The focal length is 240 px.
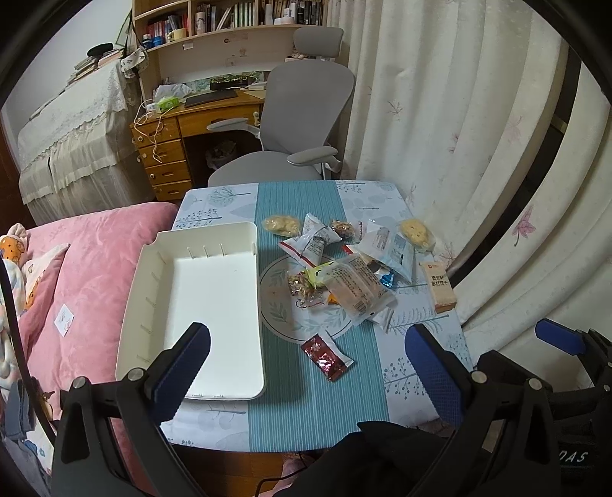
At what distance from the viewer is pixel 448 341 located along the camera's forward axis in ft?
1.290

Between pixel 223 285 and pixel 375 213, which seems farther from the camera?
pixel 375 213

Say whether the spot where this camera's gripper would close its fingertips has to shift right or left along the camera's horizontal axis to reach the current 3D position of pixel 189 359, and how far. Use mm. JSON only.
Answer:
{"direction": "left", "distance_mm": 48}

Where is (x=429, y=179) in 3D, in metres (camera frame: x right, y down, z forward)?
(0.307, -0.197, 0.497)

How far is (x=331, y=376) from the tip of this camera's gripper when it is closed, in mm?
271

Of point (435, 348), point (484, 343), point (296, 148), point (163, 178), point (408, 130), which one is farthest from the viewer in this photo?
point (163, 178)

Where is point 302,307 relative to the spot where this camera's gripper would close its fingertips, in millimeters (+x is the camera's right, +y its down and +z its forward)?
(-3, 52, 292)

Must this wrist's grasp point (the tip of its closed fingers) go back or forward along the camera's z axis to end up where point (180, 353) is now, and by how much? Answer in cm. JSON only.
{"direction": "back", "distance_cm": 5.1}

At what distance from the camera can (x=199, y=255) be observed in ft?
1.586

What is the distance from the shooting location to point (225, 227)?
1.443 ft

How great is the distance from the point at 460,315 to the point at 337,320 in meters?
0.277

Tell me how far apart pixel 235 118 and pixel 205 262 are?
99.5 cm

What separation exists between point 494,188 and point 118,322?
926 millimetres

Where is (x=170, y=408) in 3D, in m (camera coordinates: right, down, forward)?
(-0.051, 0.056, 0.065)

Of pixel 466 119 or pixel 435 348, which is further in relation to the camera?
pixel 466 119

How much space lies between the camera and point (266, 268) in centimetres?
48.4

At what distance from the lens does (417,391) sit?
337 millimetres

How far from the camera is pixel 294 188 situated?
2.139 feet

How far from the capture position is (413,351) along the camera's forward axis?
9.9 centimetres

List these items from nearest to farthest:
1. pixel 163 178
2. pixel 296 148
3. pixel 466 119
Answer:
pixel 466 119
pixel 296 148
pixel 163 178

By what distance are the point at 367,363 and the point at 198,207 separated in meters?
0.562

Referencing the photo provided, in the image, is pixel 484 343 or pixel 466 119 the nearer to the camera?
pixel 466 119

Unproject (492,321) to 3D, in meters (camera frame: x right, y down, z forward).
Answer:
(0.331, 0.110, 0.308)

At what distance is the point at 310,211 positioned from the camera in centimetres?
59.5

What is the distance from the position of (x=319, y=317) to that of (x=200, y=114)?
48.98 inches

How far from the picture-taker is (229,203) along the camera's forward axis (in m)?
0.609

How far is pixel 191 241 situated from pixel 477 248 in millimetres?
626
